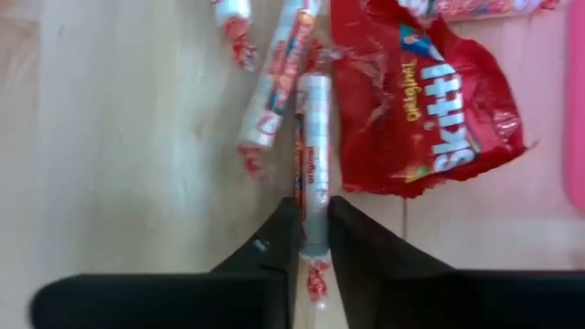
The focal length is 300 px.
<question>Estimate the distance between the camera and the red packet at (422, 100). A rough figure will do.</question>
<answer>9 cm, roughly.</answer>
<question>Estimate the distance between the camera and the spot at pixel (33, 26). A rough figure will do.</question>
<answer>9 cm, roughly.</answer>
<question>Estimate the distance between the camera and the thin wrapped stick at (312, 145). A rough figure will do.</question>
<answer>9 cm, roughly.</answer>
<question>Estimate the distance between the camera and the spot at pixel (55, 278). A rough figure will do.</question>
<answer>9 cm, roughly.</answer>
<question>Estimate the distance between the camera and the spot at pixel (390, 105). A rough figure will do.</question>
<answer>9 cm, roughly.</answer>
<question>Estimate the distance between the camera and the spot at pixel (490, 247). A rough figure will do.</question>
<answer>12 cm, roughly.</answer>
